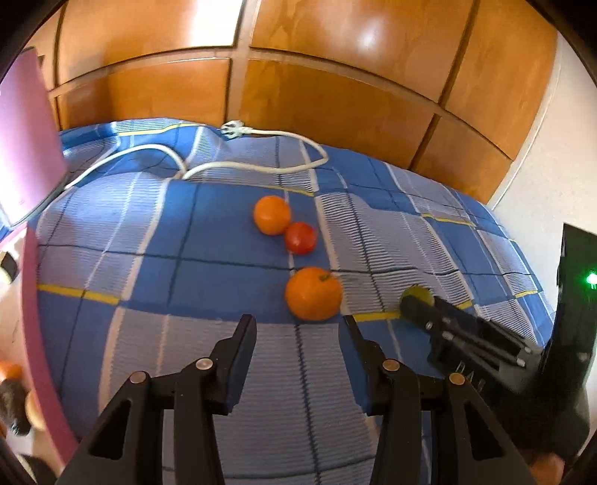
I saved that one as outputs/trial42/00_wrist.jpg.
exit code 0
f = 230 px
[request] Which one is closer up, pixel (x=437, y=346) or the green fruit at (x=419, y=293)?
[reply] Pixel (x=437, y=346)
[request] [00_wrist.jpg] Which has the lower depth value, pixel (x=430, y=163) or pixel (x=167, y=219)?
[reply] Pixel (x=167, y=219)
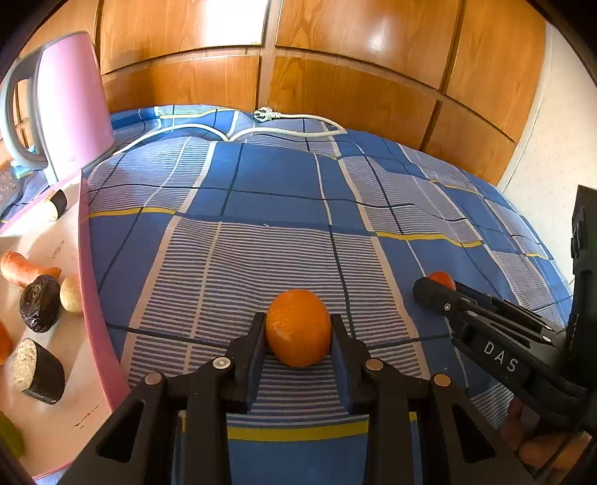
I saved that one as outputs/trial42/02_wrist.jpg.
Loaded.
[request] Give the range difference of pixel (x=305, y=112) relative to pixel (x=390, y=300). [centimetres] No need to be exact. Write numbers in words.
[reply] Twenty-four centimetres
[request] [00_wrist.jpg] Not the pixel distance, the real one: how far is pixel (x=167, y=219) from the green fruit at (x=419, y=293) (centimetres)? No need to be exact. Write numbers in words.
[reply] Twenty-four centimetres
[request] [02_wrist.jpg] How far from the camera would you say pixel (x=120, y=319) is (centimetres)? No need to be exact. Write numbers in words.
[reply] Eleven centimetres
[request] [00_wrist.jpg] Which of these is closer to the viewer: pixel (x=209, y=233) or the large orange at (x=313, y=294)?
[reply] The large orange at (x=313, y=294)
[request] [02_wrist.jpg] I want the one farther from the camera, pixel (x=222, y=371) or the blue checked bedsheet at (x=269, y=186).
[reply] The blue checked bedsheet at (x=269, y=186)
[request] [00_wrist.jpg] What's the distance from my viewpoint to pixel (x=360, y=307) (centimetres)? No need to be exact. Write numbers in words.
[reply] Eighteen centimetres
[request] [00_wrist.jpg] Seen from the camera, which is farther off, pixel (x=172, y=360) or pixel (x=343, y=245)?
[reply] Pixel (x=343, y=245)
